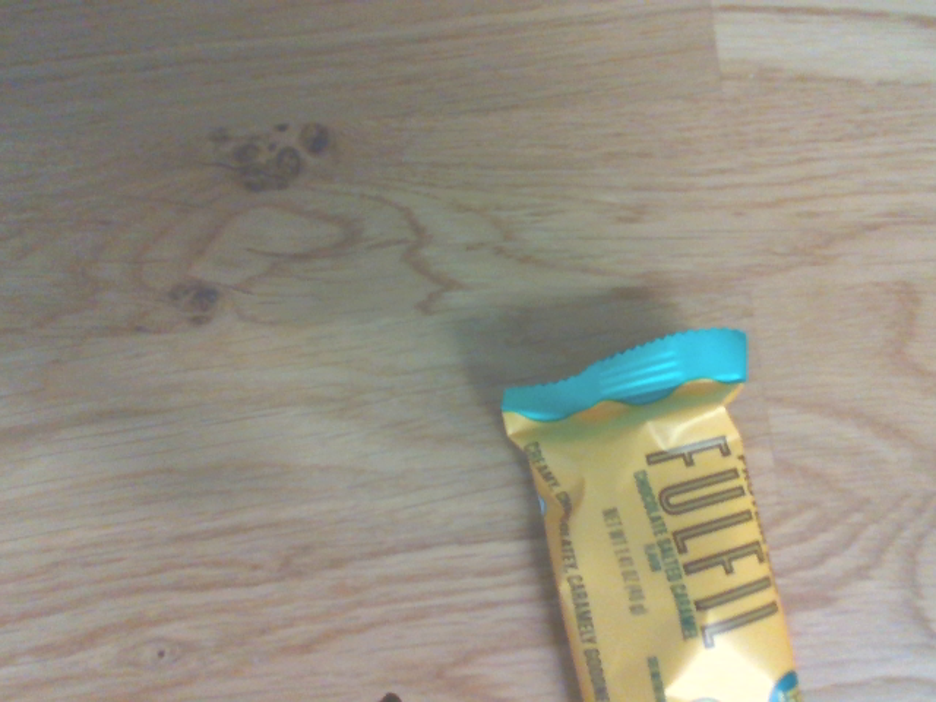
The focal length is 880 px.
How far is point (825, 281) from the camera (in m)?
0.22
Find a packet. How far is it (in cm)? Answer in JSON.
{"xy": [629, 442], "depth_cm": 19.3}
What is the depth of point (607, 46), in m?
0.23
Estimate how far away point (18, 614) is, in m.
0.20
